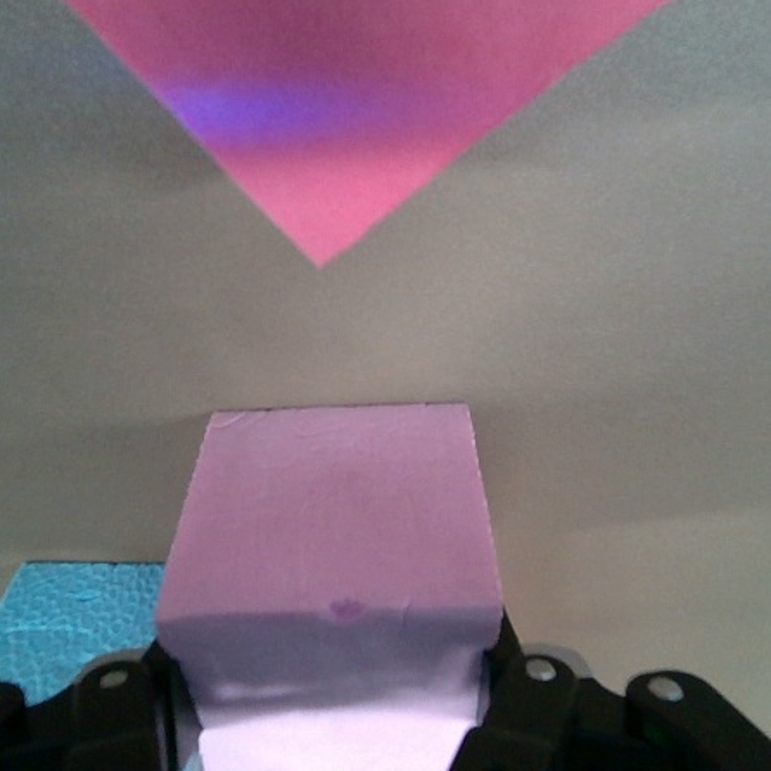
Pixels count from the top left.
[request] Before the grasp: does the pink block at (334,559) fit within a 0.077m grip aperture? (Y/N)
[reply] Y.
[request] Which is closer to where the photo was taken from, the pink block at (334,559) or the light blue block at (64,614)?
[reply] The pink block.
